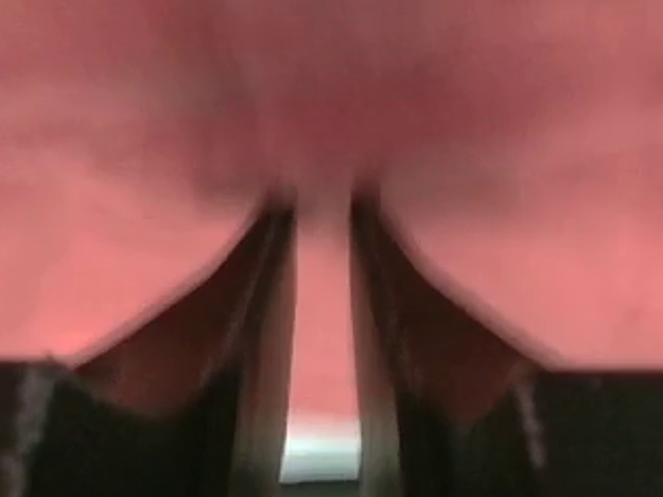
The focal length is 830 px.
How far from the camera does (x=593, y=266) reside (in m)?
0.17

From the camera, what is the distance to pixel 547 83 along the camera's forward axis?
0.14 metres

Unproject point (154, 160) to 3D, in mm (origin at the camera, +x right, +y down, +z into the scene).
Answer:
(-37, -18, 167)

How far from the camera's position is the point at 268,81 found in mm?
148

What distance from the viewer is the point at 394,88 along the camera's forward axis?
146 millimetres

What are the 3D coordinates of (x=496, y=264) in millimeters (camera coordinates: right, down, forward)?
(35, 3, 173)

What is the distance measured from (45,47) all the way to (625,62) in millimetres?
104

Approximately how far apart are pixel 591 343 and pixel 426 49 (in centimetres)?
8.8

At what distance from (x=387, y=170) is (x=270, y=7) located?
4.2 centimetres

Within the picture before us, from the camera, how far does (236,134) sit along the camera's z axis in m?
0.16

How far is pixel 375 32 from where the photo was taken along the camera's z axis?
0.450 ft

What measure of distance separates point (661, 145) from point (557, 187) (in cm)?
2.1

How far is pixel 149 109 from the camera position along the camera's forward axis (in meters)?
0.16

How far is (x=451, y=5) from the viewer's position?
13.2cm

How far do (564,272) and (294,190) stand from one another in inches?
2.39

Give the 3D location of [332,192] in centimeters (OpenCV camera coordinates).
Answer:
(0.0, -1.1, 16.5)

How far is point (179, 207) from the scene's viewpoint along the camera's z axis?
173 millimetres
